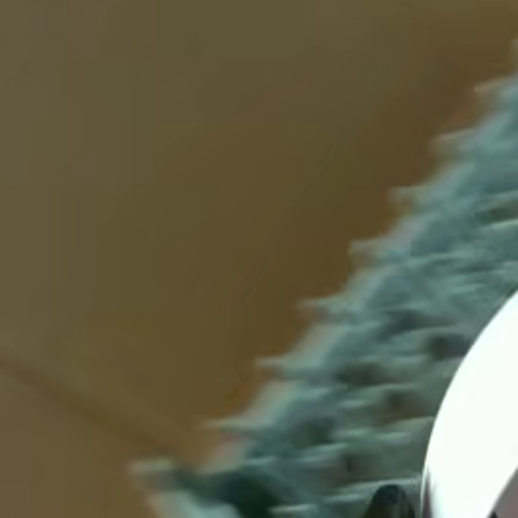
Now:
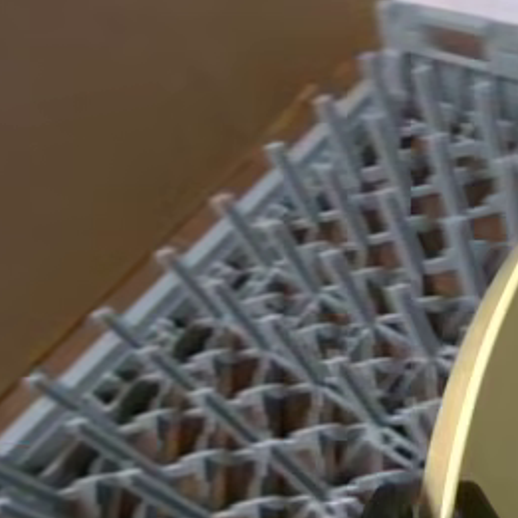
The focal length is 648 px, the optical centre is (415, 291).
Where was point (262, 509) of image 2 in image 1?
hidden
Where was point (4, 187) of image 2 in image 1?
[242, 204]
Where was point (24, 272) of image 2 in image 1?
[263, 275]
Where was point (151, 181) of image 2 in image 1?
[357, 185]
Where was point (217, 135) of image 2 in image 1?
[409, 136]
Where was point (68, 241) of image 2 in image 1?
[294, 245]
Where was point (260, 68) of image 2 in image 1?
[442, 67]
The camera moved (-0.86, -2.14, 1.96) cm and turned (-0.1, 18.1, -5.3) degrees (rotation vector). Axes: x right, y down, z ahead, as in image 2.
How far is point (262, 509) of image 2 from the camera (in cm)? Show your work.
Match in image 1: hidden, so can't triangulate
Depth by eye ≈ 37.1 cm
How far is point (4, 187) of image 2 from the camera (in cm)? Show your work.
Match in image 1: (242, 204)
Lens distortion: small
Without the rotation = (242, 204) rotated by (0.1, -18.1, 5.3) degrees = (5, 161)
Parallax in y = 161 - 187 = -26 px
Pixels from centre = 161 - 291 = -130 px
Depth = (focal length × move down - pixels from centre × move ahead) / parallax = (648 × (-2.14) - (-130) × 1.96) / (-26) = (-1386.72 - (-254.8)) / (-26) = -1131.92 / (-26) = 43.5 cm
